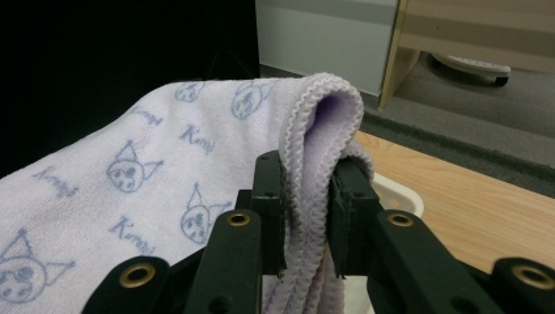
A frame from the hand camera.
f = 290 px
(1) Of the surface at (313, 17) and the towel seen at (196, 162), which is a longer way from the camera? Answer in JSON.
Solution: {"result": "surface at (313, 17)"}
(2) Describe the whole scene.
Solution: A black two-fingered gripper is holding a pale lavender cloth printed with blue cartoon characters and lettering. Behind the cloth are a light wood-coloured surface and part of a whitish container. Further back there is a grey floor, a pale panel and a large black area at the upper left.
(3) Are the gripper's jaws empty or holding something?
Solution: The jaws are holding a bunched-up fold of cloth.
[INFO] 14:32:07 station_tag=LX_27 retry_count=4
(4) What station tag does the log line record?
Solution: The log line records the station tag LX_27.
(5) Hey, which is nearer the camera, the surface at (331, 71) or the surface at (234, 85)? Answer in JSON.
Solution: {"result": "surface at (234, 85)"}
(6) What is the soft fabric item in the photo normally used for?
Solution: It looks like a towel, which is normally used for drying things such as hands or skin.
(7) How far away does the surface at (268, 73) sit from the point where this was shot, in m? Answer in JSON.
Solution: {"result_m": 1.60}
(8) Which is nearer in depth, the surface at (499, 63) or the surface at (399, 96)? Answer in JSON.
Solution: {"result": "surface at (499, 63)"}
